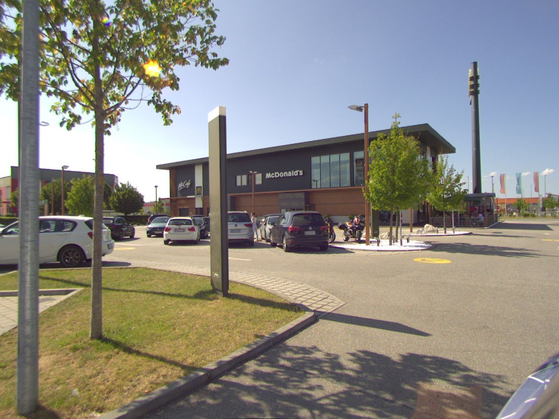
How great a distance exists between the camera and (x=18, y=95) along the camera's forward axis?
11.6ft

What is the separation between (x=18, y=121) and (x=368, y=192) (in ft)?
40.1

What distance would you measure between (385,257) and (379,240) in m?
5.87

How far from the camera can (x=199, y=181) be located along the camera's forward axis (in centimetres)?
5197

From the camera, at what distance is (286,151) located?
42.3 meters

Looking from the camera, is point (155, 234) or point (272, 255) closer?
point (272, 255)

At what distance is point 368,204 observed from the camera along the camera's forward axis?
15.0 m

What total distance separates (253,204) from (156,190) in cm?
1700

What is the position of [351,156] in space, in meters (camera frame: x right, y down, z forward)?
(7.89, -5.52, 38.31)

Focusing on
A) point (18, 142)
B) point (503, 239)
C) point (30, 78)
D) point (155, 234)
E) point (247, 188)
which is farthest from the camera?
point (247, 188)

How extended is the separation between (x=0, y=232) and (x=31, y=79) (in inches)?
342

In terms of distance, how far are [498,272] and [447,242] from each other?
809cm

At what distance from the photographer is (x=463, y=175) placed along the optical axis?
2217 cm

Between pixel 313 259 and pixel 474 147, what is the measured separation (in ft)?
142

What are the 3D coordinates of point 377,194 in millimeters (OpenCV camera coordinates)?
(3968, -582, 14292)

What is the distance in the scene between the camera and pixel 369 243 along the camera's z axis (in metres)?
15.0

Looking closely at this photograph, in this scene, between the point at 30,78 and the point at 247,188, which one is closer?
the point at 30,78

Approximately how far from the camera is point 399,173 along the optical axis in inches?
559

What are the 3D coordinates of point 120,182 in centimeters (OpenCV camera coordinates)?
(-2568, -415, 5448)

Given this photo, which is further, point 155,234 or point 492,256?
point 155,234

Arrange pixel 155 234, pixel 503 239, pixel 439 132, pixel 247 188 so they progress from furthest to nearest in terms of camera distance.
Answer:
pixel 247 188, pixel 439 132, pixel 155 234, pixel 503 239

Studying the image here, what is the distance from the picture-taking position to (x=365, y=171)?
591 inches

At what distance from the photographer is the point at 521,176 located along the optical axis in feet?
264
